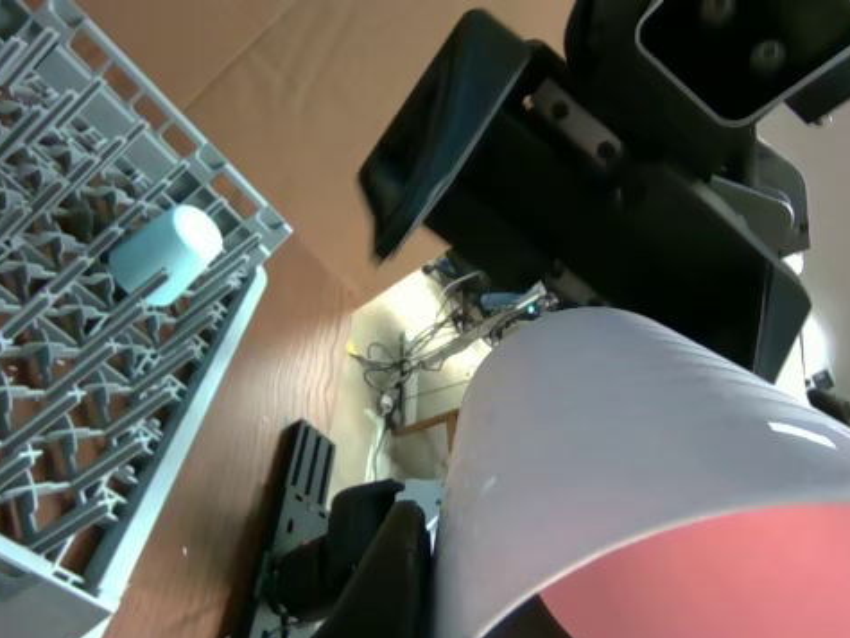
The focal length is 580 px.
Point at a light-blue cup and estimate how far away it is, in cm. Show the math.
Location: (176, 244)
Opposite edges: (128, 290), (205, 213)
Span in the image = √((205 - 128)² + (290 - 213)²) = 109 px
True span ≈ 10.2 cm
Depth = focal length · true span / span in the image = 580 · 10.2 / 109 = 54.3 cm
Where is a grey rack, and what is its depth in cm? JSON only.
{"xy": [42, 382], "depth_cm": 45.2}
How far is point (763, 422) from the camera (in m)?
0.06
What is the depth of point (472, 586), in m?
0.07
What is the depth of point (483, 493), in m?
0.07
